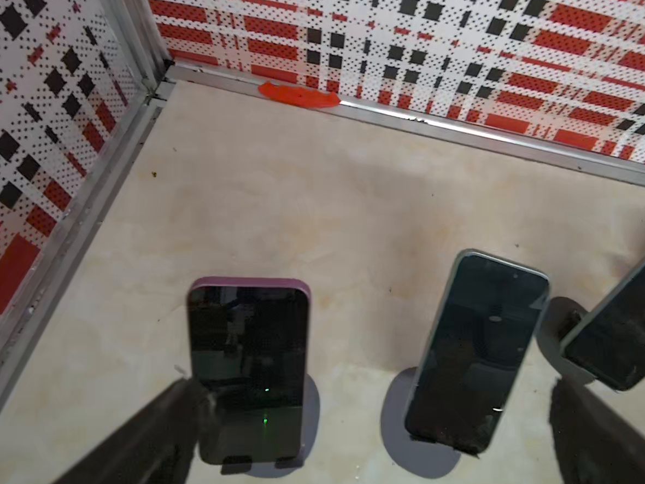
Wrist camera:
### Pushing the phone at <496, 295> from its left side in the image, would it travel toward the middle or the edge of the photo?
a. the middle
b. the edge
b.

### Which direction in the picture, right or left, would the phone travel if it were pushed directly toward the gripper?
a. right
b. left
b.

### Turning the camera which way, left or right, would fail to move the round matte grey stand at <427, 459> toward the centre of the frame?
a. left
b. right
a.

